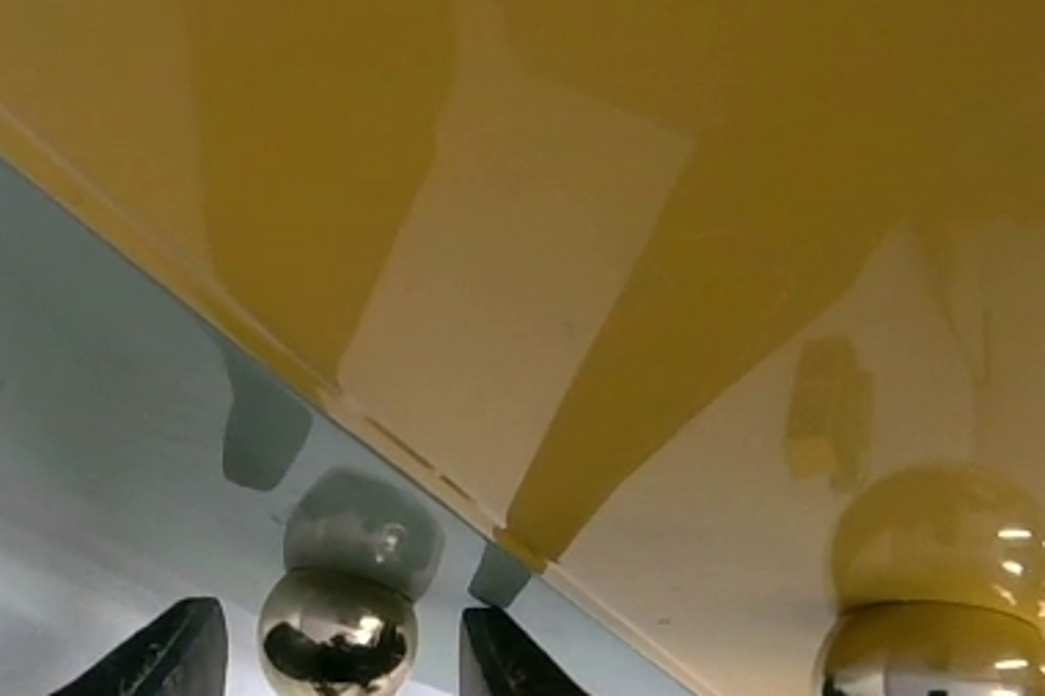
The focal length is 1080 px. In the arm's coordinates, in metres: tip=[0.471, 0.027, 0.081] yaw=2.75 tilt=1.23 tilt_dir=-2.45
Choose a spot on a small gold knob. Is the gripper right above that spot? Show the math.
Small gold knob: pixel (336, 639)
Where the gripper would land: (342, 626)
Gap right in the image ≈ -0.006 m
Gap up in the image ≈ -0.001 m
Image right, in the arm's axes = (cos(yaw), sin(yaw)) = (cos(2.75), sin(2.75)) = (-0.924, 0.382)
Image up, in the arm's axes = (-sin(yaw), cos(yaw)) = (-0.382, -0.924)
Move = gap right × image right + gap up × image up = -0.006 × (-0.924, 0.382) + (-0.001) × (-0.382, -0.924) = (0.006, -0.001) m
New position = tip + move = (0.471, 0.027) + (0.006, -0.001) = (0.477, 0.026) m
Length of the move = √(0.006² + (-0.001)²) = 0.006 m
Lined up (within 0.02 m)? 0.006 < 0.02, so yes
